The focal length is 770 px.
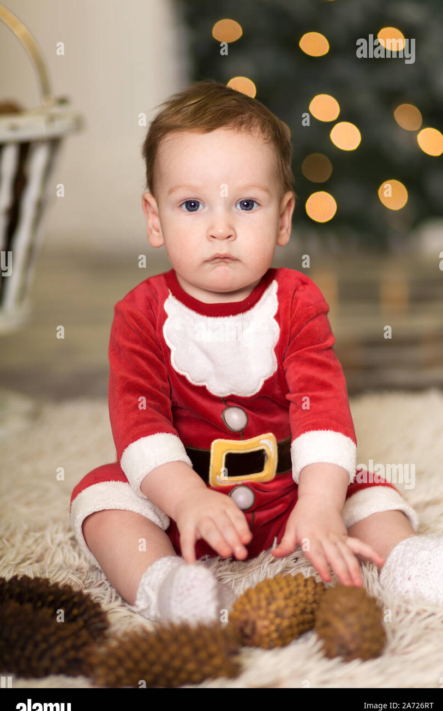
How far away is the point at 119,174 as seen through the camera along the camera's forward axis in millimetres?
4115

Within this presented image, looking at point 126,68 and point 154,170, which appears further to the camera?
point 126,68

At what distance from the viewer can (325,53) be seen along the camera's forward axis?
3.10 m

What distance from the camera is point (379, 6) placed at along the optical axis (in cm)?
300

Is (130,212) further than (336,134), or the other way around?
(130,212)

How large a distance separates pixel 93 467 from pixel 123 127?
3254 mm

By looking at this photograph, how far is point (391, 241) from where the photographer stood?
3.33m

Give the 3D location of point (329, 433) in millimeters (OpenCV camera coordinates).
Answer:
(113, 82, 806)

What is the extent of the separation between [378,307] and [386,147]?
1006 mm

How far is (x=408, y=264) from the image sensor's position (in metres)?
3.11

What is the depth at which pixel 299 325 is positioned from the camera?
88 cm

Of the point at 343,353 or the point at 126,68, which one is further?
the point at 126,68

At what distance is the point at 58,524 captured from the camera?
0.98 m

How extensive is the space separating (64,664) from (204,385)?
348 mm

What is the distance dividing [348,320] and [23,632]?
1.68 m

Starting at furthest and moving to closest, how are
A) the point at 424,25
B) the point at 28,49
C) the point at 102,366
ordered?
the point at 424,25 > the point at 102,366 > the point at 28,49

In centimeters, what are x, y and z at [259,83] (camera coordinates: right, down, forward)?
(15, -108, 308)

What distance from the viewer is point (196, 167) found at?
813 mm

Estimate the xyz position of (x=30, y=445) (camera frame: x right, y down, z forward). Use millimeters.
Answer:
(-336, 158, 1357)

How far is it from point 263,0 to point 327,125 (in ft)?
1.83

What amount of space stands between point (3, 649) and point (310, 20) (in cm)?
292

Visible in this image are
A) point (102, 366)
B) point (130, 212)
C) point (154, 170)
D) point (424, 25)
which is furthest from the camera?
point (130, 212)

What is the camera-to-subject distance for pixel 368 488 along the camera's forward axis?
0.91 meters
